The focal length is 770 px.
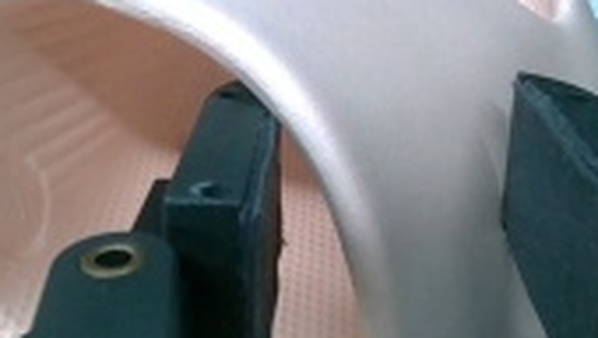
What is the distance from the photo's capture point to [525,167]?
90 millimetres

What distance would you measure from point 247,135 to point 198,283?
0.059 feet

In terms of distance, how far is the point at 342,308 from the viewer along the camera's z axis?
154mm

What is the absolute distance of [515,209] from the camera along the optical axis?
93 millimetres

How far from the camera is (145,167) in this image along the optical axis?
16.3 centimetres

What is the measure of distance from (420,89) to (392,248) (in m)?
0.020

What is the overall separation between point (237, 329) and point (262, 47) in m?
0.028

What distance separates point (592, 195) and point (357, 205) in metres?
0.023

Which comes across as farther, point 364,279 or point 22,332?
point 22,332

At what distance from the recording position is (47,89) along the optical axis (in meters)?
0.137

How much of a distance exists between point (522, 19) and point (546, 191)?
0.186 ft

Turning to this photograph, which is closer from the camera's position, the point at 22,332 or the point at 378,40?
the point at 378,40

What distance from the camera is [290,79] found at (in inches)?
3.01

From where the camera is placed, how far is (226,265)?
0.241 ft

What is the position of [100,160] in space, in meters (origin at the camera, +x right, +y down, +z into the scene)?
(-0.039, -0.002, 0.153)

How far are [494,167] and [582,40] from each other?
0.228ft

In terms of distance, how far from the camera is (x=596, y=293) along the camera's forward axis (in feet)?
0.242

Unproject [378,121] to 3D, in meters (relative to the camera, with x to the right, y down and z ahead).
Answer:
(0.008, -0.005, 0.080)

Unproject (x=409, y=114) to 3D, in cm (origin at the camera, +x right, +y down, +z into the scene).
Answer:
(1.2, -0.6, 8.5)

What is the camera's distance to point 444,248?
8.4 cm
